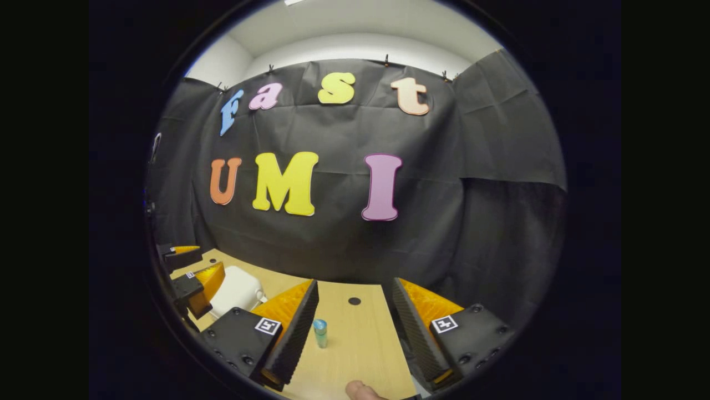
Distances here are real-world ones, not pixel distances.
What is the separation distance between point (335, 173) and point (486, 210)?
70.6 centimetres

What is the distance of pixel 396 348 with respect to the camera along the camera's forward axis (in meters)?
0.420

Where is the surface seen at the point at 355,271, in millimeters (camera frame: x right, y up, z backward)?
(18, -295, -842)

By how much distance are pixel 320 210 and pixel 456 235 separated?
67.4 centimetres

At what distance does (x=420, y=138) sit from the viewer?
697 millimetres

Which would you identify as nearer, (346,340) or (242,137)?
(346,340)

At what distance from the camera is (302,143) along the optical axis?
2.394 ft

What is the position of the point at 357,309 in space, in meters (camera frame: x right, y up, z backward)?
(0.022, -0.419, -0.643)

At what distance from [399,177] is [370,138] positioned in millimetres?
231

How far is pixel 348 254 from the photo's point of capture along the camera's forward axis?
32.51 inches

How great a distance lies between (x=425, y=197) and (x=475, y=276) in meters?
0.504

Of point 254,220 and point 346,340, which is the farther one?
point 254,220

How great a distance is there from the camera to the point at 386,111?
68.8 centimetres

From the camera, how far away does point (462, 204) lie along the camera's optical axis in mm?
765

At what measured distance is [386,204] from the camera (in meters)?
0.761

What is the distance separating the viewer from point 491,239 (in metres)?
0.625

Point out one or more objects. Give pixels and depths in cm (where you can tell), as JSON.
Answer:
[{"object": "blue tube", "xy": [320, 333], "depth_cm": 36.9}, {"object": "suitcase", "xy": [238, 291]}]
